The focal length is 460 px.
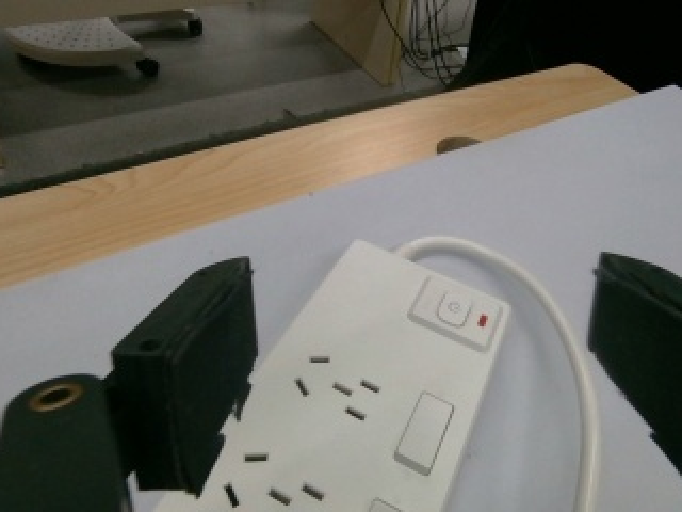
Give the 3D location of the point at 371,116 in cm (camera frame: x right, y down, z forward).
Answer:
(2.7, -12.0, 39.6)

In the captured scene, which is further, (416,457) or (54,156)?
(54,156)

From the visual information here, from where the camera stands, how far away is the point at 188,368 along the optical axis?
6.9cm

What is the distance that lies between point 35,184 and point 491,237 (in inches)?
50.83

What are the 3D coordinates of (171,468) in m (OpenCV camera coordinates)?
(-0.024, 0.031, 0.068)

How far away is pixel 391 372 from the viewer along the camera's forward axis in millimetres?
188

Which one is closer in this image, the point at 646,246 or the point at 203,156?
the point at 646,246

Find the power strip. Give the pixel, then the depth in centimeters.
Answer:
(371, 393), 18.2 centimeters

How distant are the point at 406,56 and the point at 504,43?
0.595 meters

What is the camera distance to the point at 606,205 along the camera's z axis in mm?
305

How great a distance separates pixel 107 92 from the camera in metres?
1.521

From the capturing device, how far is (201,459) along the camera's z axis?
0.073m

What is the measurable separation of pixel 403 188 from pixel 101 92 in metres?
1.529

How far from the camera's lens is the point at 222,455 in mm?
165

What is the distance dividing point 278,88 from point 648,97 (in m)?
1.357

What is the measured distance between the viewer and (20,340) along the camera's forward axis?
219mm

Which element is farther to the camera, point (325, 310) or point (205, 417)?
point (325, 310)

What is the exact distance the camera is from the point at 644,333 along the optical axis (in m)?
0.079
